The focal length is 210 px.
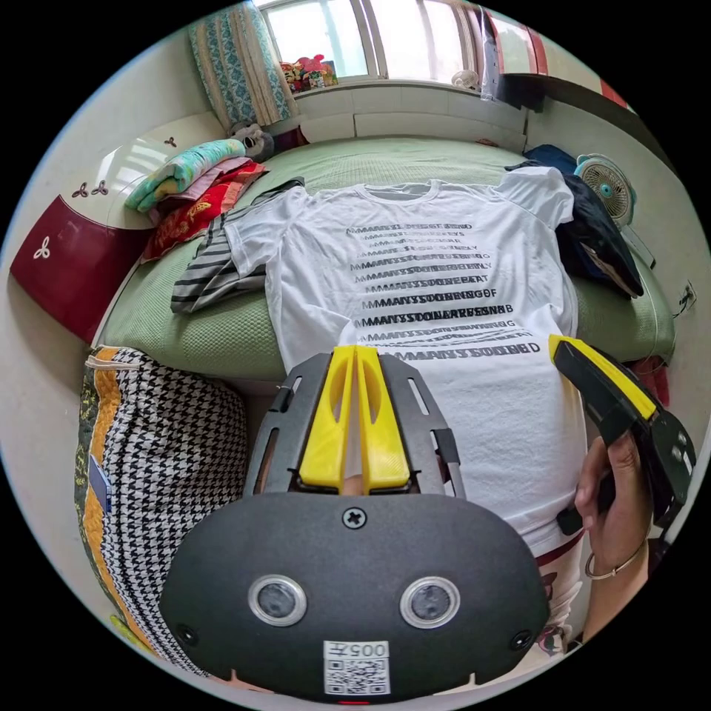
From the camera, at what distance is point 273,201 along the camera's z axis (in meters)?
0.387

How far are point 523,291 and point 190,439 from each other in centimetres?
79.5

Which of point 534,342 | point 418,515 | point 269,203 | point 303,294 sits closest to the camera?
point 418,515

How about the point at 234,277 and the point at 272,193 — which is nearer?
the point at 234,277

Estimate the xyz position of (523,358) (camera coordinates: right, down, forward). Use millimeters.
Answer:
(185, -2, 187)

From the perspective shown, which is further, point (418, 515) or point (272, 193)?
point (272, 193)

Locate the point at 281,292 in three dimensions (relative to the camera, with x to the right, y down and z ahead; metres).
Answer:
(-0.119, -0.107, 0.305)

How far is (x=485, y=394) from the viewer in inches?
7.18

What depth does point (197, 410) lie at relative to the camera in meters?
0.454

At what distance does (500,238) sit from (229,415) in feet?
2.678

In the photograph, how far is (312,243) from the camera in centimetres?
34.8

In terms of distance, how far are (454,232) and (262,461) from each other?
452 millimetres

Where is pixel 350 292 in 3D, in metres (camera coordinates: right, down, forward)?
(-0.010, -0.103, 0.309)

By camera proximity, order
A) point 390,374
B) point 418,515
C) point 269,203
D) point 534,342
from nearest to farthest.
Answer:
point 418,515 → point 390,374 → point 534,342 → point 269,203

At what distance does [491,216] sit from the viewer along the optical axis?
330 mm

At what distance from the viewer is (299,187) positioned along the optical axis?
392 millimetres

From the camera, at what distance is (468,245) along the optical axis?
12.28 inches

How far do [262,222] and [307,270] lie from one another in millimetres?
188

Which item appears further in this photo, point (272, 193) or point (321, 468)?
point (272, 193)

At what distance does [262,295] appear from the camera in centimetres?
32.6

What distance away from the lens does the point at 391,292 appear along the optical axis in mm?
295

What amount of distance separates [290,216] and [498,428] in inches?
19.19

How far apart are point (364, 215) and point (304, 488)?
0.472 metres
